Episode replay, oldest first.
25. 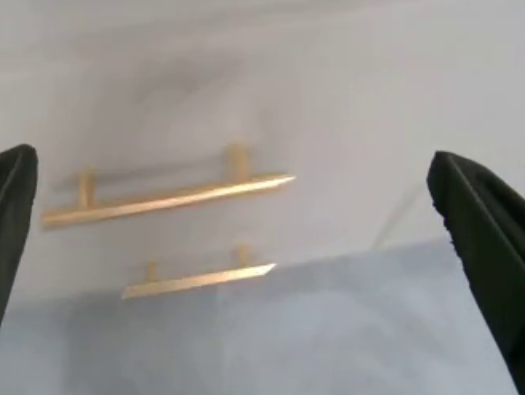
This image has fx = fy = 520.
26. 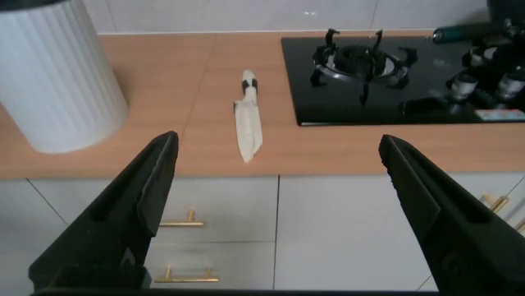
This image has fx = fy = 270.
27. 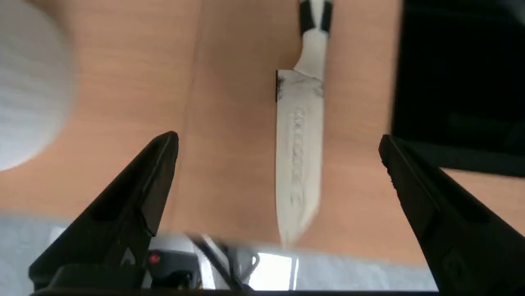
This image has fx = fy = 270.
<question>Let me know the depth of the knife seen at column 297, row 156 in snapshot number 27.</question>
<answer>Approx. 10.2 inches.</answer>
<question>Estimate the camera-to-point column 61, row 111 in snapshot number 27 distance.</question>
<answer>Approx. 10.1 inches.</answer>
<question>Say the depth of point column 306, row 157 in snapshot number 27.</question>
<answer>Approx. 10.3 inches.</answer>
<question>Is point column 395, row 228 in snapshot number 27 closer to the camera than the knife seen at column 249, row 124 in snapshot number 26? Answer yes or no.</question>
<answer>Yes.</answer>
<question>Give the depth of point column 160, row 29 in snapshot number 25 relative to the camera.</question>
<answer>Approx. 9.5 inches.</answer>
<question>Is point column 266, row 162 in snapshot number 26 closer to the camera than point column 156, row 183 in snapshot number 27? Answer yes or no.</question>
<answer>No.</answer>
